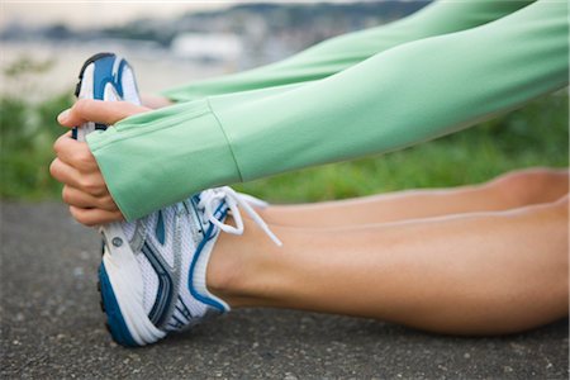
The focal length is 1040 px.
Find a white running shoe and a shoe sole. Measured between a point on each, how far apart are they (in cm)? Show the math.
White running shoe: pixel (157, 241), depth: about 89.9 cm
Shoe sole: pixel (115, 248), depth: about 89.4 cm
Gap across the image: about 3.6 cm
Depth gap = 89.9 - 89.4 = 0.5 cm
Total distance = sqrt(gap across the image^2 + depth gap^2) = sqrt(3.6^2 + 0.5^2) = 3.6 cm
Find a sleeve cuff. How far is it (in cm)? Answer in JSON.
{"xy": [164, 157], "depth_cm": 82.1}
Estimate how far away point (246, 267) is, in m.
0.918
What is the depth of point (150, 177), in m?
0.824
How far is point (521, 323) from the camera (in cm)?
95.2
